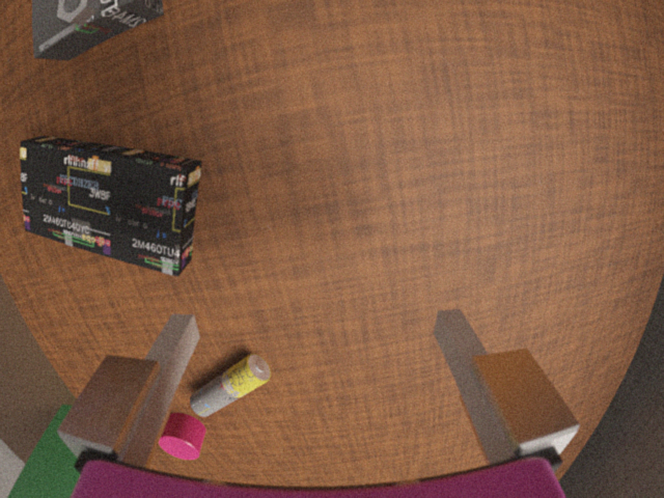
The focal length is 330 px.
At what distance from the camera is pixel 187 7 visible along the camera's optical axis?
12.3cm

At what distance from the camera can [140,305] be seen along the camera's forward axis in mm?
192

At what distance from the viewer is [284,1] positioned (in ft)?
0.411

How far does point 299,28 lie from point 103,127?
0.397 ft

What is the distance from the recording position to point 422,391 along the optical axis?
0.230m

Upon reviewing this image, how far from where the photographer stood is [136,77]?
0.135 m

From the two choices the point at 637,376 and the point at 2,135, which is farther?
the point at 637,376

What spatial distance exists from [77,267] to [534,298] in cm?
32.3

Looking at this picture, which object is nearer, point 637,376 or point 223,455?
point 223,455

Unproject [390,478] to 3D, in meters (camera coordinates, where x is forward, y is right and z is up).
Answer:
(0.292, 0.064, -0.252)

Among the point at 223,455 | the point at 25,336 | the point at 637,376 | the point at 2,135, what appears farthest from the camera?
the point at 25,336

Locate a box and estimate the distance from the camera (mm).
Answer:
(111, 200), 140 mm

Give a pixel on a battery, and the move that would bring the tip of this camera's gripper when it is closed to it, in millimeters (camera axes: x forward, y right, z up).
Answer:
(230, 385), offset (84, -61, -63)

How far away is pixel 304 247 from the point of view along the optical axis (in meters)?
0.178

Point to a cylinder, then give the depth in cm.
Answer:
[183, 436], 21.7 cm

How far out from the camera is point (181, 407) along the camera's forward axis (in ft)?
0.770

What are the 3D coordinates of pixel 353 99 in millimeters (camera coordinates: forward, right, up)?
(147, 10, 73)

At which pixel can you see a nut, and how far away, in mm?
(80, 14), 85 mm

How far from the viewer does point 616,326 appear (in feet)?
0.716

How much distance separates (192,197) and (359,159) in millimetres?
88

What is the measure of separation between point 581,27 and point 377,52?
0.447ft
